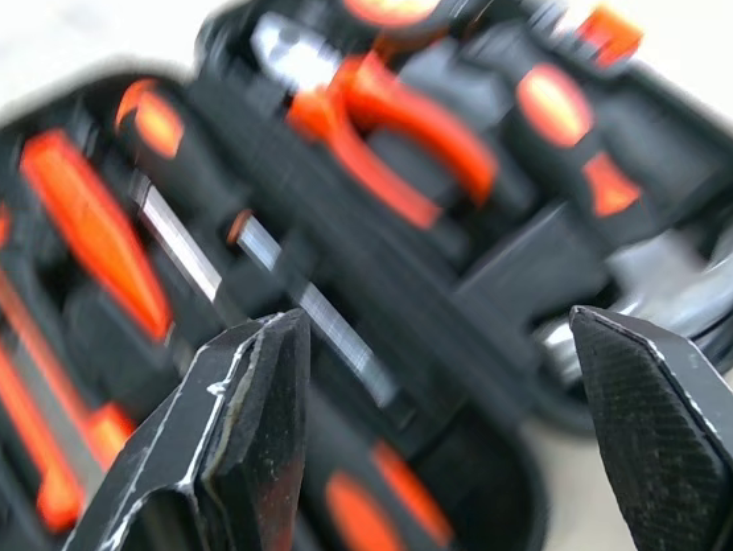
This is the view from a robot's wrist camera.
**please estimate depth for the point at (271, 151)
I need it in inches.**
About 7.8 in.

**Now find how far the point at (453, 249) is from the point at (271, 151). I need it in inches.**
About 3.1 in.

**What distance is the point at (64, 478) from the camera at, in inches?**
About 5.9 in.

